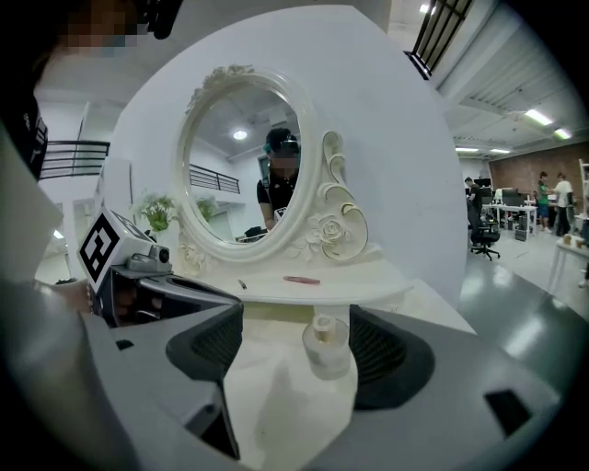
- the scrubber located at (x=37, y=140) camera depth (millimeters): Not in this picture
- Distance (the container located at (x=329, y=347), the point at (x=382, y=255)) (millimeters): 253
